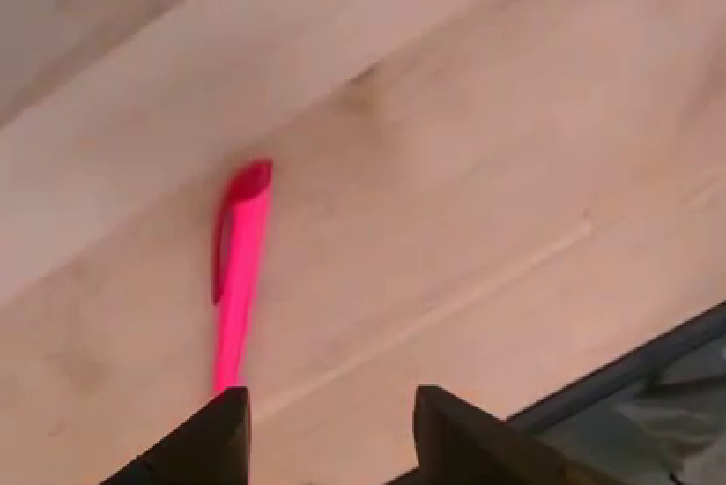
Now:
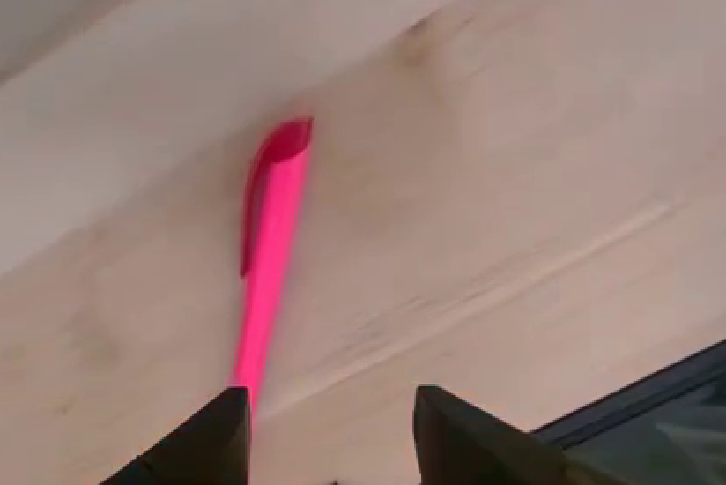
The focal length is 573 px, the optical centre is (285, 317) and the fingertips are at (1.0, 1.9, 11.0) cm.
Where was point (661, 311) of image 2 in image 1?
[597, 315]
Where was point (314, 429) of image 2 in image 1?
[287, 438]
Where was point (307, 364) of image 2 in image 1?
[278, 380]
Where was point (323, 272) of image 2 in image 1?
[288, 296]
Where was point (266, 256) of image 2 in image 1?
[236, 284]
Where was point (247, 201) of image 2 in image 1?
[215, 238]
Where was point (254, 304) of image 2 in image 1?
[227, 328]
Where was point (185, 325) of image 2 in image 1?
[164, 349]
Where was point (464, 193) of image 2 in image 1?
[412, 220]
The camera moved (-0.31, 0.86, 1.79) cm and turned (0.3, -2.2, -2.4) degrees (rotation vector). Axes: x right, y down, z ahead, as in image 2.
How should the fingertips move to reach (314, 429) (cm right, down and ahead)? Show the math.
Match in image 1: (287, 438)
Lens distortion: small
Without the rotation = (287, 438) rotated by (-0.3, 2.2, 2.4) degrees = (304, 442)
Parallax in y = 442 - 429 = 13 px
Pixels from centre = 442 - 317 = 125 px
Depth = (focal length * move down - pixels from centre * move ahead) / parallax = (573 * 0.86 - 125 * 1.79) / 13 = (492.78 - 223.75) / 13 = 269.03 / 13 = 20.7 cm
Right of the camera = (x - centre x) * depth / focal length = (314 - 285) * 20.7 / 573 = 1.0 cm
Down from the camera = (y - centre y) * depth / focal length = (429 - 317) * 20.7 / 573 = 4.0 cm
From the fingertips = (right, down, depth) - fingertips = (1.0, 4.0, 20.7) - (1.0, 1.9, 11.0) = (0.0, 2.1, 9.7) cm
Between the fingers? no
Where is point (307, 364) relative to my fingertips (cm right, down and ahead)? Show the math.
Match in image 1: (278, 380)
Lens distortion: small
Without the rotation = (278, 380) rotated by (-0.3, 2.2, 2.4) degrees = (297, 383)
Parallax in y = 383 - 364 = 19 px
Pixels from centre = 383 - 317 = 66 px
Depth = (focal length * move down - pixels from centre * move ahead) / parallax = (573 * 0.86 - 66 * 1.79) / 19 = (492.78 - 118.14) / 19 = 374.64 / 19 = 19.7 cm
Right of the camera = (x - centre x) * depth / focal length = (307 - 285) * 19.7 / 573 = 0.8 cm
Down from the camera = (y - centre y) * depth / focal length = (364 - 317) * 19.7 / 573 = 1.6 cm
From the fingertips = (right, down, depth) - fingertips = (0.8, 1.6, 19.7) - (1.0, 1.9, 11.0) = (-0.2, -0.3, 8.7) cm
Between the fingers? no
